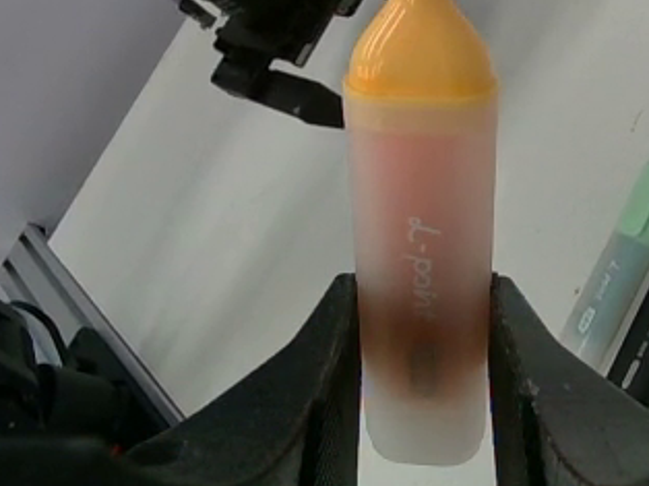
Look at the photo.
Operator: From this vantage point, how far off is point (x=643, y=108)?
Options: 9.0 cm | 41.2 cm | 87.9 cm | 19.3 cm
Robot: 41.2 cm
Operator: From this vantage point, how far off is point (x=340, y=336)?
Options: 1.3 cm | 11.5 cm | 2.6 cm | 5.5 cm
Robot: 11.5 cm
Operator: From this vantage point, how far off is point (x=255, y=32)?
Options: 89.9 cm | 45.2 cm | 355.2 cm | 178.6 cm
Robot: 45.2 cm
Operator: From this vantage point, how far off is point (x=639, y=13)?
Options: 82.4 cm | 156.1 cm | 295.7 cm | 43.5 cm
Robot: 43.5 cm
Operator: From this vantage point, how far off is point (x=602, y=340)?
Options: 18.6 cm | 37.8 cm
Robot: 37.8 cm
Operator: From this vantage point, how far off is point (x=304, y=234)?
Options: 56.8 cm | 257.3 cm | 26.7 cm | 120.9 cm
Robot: 56.8 cm
